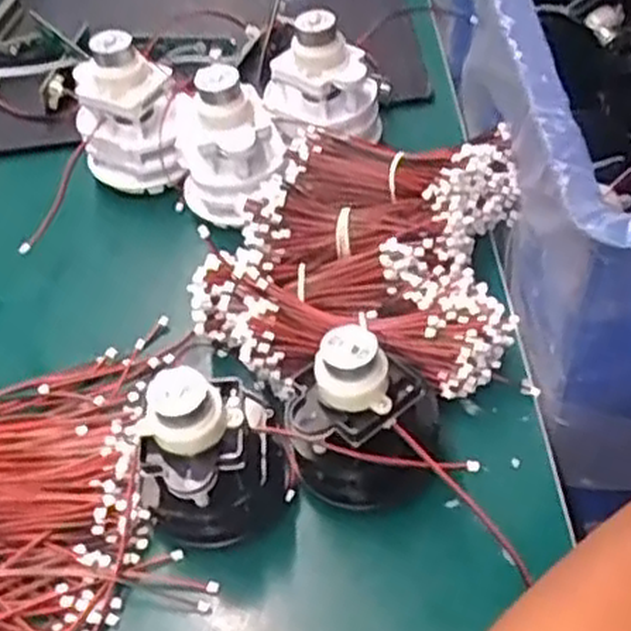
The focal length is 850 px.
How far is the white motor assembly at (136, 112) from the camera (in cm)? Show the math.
Edges: (117, 29), (136, 195)
Actual size ≈ 10.1 cm
Apparent size = √((136 − 117)² + (195 − 29)²) = 167 px
Depth = focal length × actual size ÷ apparent size = 850 × 10.1 ÷ 167 = 51.4 cm
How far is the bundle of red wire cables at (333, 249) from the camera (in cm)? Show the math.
Edges: (191, 318), (515, 320)
Actual size ≈ 17.8 cm
Apparent size = √((515 − 191)² + (320 − 318)²) = 324 px
Depth = focal length × actual size ÷ apparent size = 850 × 17.8 ÷ 324 = 46.7 cm
